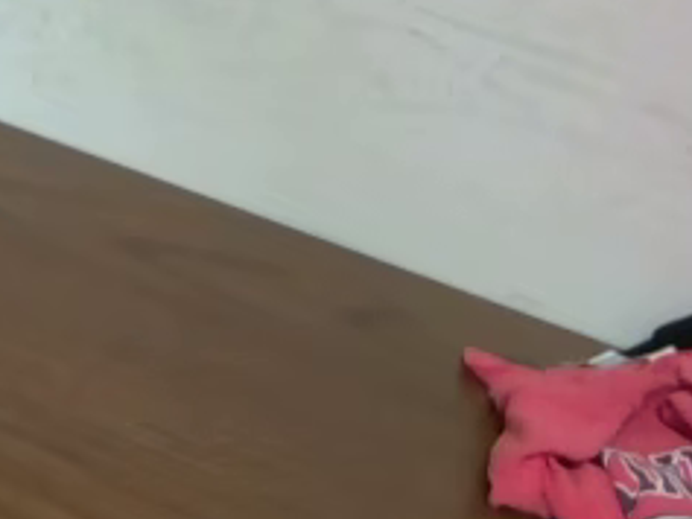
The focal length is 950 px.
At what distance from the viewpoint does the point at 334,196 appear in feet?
2.04

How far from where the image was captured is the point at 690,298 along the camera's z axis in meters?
0.63

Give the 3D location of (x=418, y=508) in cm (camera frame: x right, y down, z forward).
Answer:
(2.9, 10.7, 42.2)

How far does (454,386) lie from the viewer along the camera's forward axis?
52.8 centimetres

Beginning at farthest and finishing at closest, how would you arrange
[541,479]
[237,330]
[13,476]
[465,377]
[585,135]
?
1. [585,135]
2. [465,377]
3. [237,330]
4. [541,479]
5. [13,476]

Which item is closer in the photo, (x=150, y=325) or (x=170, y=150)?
(x=150, y=325)

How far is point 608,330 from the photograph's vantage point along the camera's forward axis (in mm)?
646

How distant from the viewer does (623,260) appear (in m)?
0.63

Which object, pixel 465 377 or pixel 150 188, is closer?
pixel 465 377

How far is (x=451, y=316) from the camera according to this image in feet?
1.98

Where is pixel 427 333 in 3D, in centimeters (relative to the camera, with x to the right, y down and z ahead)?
(4.4, 4.3, 57.2)

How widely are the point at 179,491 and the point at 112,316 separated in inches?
4.82

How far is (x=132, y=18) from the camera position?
0.58m

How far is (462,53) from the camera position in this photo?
1.898 ft

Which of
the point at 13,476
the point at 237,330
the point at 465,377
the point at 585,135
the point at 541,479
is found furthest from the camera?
the point at 585,135

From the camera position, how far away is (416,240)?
0.63 metres

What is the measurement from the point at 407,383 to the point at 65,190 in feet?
0.76

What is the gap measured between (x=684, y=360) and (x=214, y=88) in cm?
30.8

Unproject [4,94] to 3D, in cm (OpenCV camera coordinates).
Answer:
(-22.7, -11.2, 60.7)

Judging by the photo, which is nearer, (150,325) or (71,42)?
(150,325)

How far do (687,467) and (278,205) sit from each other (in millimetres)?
276

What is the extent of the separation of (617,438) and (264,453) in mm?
188

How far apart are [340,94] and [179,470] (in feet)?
0.95
